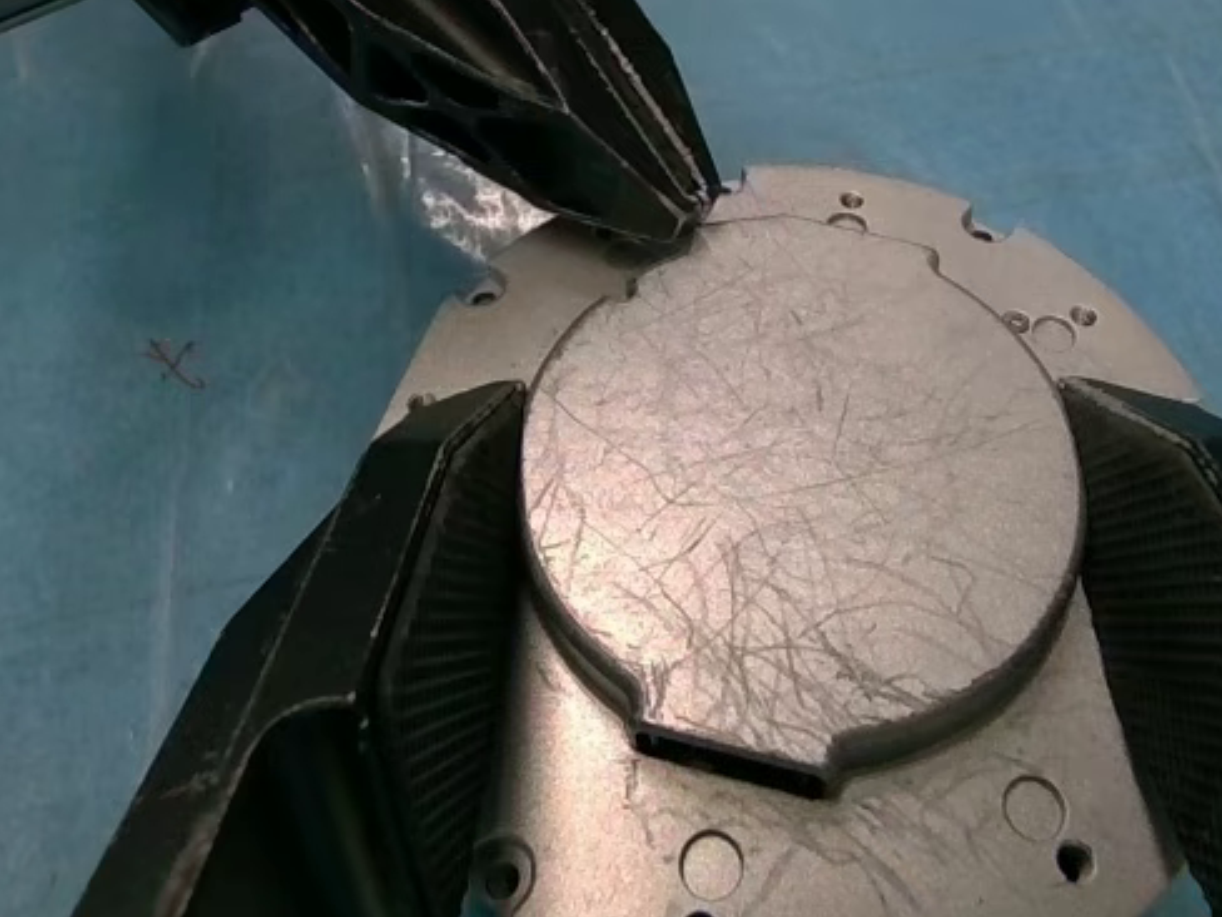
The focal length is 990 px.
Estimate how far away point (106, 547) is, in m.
0.139
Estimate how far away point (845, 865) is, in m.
0.076
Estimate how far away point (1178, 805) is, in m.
0.077
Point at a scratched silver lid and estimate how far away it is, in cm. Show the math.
Location: (805, 479)
Edges: (642, 278), (960, 725)
Size in pixels = sqrt((960 - 642)**2 + (725 - 278)**2) = 549 px
Real size ~ 5.4 cm
Distance from the camera = focal length * real size / size in pixels = 990 * 5.4 / 549 = 9.7 cm
